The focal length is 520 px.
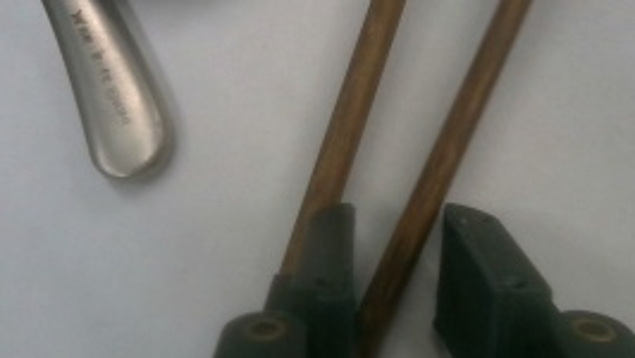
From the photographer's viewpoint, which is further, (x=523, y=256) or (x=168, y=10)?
(x=168, y=10)

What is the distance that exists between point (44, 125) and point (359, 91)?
7.5 centimetres

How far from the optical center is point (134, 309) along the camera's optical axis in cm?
11.9

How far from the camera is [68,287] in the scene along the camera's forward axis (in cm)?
12.2

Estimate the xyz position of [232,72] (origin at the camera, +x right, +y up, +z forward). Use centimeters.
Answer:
(-1.9, 2.4, 12.2)

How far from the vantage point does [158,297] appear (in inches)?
4.65

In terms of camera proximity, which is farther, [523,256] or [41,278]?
[41,278]

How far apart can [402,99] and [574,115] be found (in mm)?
37

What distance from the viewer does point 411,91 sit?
0.115m

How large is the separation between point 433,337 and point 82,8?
10.9cm

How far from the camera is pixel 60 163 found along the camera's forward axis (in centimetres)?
12.6

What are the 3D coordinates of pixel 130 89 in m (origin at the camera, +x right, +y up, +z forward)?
(-0.042, 0.020, 0.121)

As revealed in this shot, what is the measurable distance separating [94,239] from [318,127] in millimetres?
58

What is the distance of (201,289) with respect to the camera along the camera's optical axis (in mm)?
117

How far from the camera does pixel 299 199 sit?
0.116m

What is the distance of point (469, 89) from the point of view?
11.0 cm

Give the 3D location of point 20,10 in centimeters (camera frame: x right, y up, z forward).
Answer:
(-7.2, 4.1, 13.3)

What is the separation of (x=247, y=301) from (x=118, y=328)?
31 millimetres

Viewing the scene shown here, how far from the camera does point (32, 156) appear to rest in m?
0.127

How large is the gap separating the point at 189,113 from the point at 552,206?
83mm
